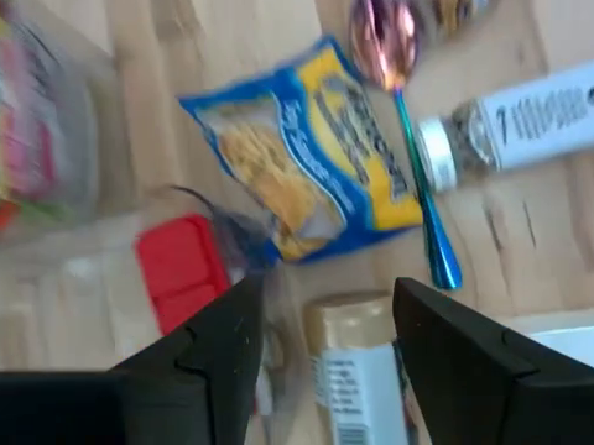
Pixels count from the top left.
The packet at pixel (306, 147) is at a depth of 9 in.
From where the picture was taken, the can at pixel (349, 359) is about 9 in away.
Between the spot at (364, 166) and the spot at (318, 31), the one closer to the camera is the spot at (364, 166).
